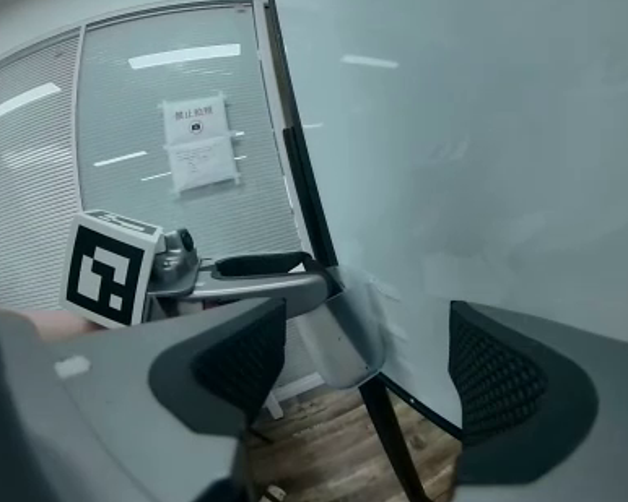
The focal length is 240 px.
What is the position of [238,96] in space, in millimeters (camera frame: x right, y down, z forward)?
(-432, -778, 1128)

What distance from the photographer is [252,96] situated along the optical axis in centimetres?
114.6

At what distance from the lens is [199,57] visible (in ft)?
3.413

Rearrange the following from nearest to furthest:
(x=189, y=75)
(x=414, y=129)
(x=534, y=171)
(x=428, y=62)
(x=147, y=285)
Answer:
(x=534, y=171), (x=428, y=62), (x=414, y=129), (x=147, y=285), (x=189, y=75)

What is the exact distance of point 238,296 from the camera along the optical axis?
0.559 ft

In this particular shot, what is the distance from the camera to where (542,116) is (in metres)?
0.053

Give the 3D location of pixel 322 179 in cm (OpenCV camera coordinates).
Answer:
(0.8, -7.3, 24.6)

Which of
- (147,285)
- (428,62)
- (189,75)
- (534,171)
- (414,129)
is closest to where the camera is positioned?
(534,171)

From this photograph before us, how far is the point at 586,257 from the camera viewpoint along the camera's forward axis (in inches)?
2.25

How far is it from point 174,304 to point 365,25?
0.739 ft

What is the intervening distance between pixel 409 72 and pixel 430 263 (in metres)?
0.113

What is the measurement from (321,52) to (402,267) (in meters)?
0.190

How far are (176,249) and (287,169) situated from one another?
112.6 centimetres

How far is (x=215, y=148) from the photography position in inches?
44.82

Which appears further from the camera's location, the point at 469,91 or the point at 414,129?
the point at 414,129

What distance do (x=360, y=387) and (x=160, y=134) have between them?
1.326 meters

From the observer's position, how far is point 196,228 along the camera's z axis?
3.883 feet

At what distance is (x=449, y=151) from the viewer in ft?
0.320

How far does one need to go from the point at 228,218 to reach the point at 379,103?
3.876ft

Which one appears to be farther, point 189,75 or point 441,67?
point 189,75

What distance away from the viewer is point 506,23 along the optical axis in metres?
0.046

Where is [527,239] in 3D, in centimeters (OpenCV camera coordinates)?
(8.6, 0.0, 7.8)

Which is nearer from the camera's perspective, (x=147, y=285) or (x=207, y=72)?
(x=147, y=285)
